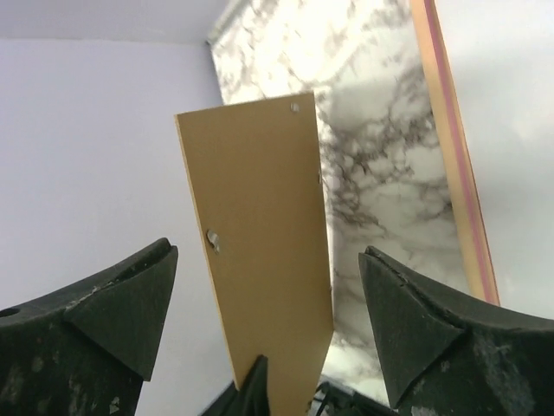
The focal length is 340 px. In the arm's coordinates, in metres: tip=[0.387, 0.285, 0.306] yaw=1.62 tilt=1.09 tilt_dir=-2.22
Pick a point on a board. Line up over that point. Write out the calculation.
Board: pixel (264, 260)
Spot straight below the gripper: (537, 182)
Gap right in the picture ≈ -0.141 m
Gap up in the picture ≈ -0.072 m
Picture right, in the arm's axes = (cos(yaw), sin(yaw)) = (cos(1.62), sin(1.62)) = (-0.049, 0.999)
Picture up, in the arm's axes = (-sin(yaw), cos(yaw)) = (-0.999, -0.049)
Move = gap right × picture right + gap up × picture up = -0.141 × (-0.049, 0.999) + (-0.072) × (-0.999, -0.049) = (0.079, -0.137) m
New position = tip + move = (0.387, 0.285) + (0.079, -0.137) = (0.466, 0.148) m
Length of the move = √(0.079² + (-0.137)²) = 0.158 m
Lined up to begin with (within 0.02 m)? 0.158 ≥ 0.02, so no
